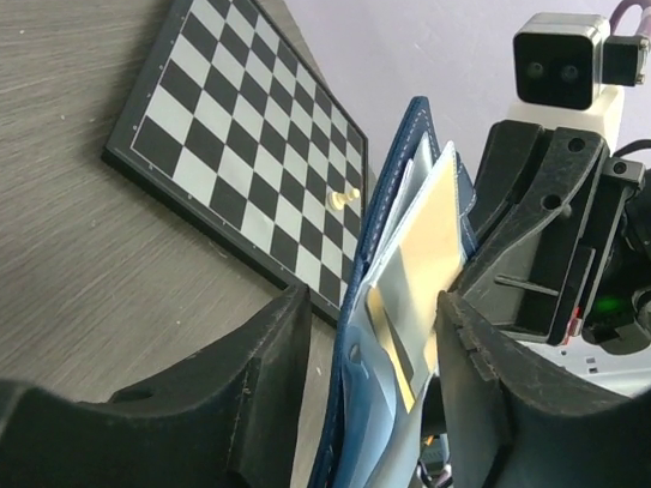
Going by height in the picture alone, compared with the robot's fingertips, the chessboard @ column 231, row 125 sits higher.
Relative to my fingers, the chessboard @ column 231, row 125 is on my left.
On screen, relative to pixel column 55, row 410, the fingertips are higher.
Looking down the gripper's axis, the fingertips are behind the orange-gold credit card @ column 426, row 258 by 20 millimetres.
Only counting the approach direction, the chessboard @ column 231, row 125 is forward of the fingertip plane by 283 millimetres.
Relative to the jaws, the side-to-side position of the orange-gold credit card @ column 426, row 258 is 18 millimetres to the right.
